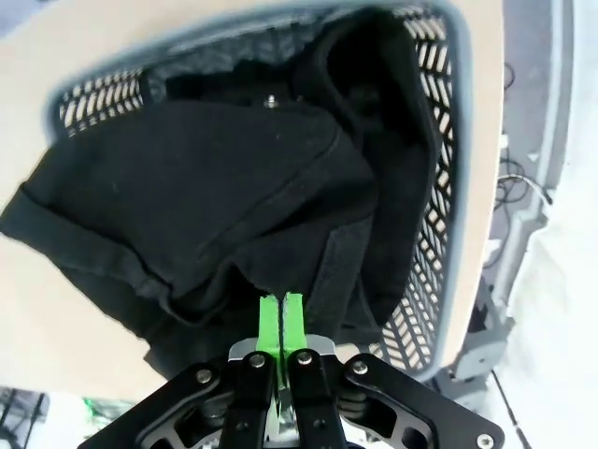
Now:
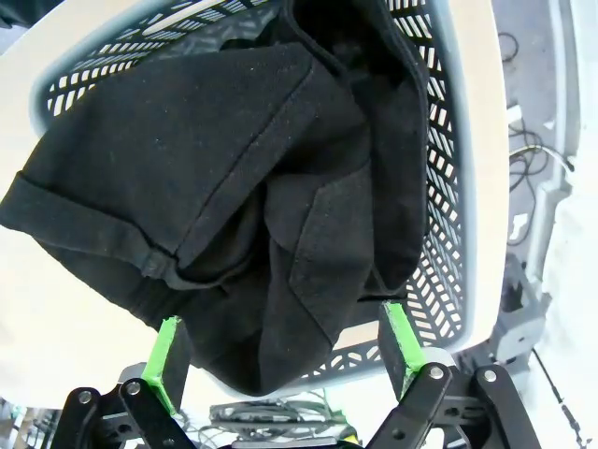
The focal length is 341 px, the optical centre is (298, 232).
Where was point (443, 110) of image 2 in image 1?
[444, 172]
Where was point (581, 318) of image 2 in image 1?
[543, 346]
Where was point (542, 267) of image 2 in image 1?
[509, 292]
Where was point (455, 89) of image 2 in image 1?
[462, 153]
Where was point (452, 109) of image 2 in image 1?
[455, 172]
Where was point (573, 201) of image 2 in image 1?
[547, 233]
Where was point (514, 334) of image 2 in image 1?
[475, 355]
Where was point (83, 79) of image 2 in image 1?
[97, 86]
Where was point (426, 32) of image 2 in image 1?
[445, 97]
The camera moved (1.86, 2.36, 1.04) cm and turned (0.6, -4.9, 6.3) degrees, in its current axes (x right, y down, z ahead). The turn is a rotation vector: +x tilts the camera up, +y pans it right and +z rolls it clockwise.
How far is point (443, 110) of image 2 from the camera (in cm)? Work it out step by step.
Same point in image 1: (444, 172)
Lens distortion: too large to triangulate
Estimated depth: about 17.1 cm
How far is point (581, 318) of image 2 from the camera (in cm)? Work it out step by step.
Same point in image 1: (543, 346)
Lens distortion: too large to triangulate
Estimated depth: about 124.4 cm
